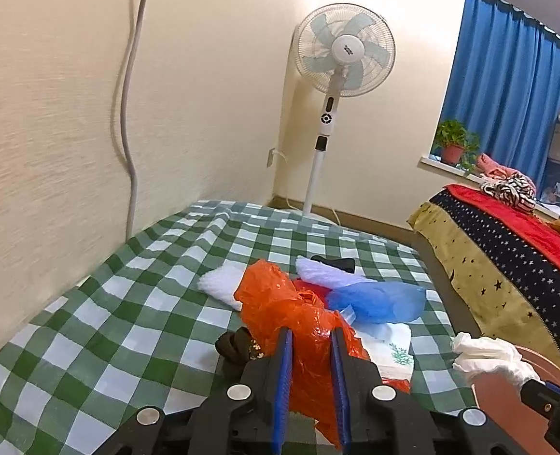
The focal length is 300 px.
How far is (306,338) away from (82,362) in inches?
8.11

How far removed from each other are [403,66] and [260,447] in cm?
167.3

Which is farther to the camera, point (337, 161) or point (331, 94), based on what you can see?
point (337, 161)

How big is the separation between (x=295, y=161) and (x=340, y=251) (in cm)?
114.7

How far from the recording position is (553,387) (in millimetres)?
113

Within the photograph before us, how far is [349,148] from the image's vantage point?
1.510 m

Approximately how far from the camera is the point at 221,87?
0.601m

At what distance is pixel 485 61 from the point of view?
165.3cm

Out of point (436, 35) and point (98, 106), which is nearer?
point (98, 106)

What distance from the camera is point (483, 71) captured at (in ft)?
5.549

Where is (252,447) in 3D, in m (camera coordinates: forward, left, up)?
(0.059, 0.008, -0.054)

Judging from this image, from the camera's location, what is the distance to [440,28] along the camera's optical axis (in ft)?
3.907

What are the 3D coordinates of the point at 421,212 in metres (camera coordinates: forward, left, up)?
(1.157, -0.594, 0.075)

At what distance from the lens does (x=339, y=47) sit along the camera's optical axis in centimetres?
103.1

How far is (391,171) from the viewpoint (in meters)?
1.522

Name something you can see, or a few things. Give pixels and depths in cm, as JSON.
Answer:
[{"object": "orange plastic bag", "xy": [274, 298], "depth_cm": 13.8}, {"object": "white bag", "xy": [486, 355], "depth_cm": 16.2}]

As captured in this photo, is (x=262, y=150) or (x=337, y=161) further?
(x=337, y=161)

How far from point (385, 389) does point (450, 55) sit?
177.4 cm
